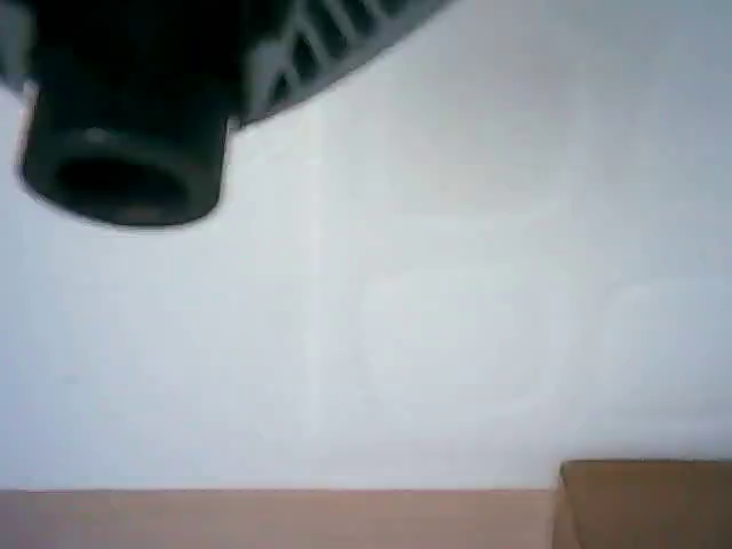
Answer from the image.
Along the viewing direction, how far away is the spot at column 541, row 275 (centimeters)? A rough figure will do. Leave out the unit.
35
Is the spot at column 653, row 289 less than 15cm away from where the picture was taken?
no
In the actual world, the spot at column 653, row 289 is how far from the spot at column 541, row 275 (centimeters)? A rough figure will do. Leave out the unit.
8
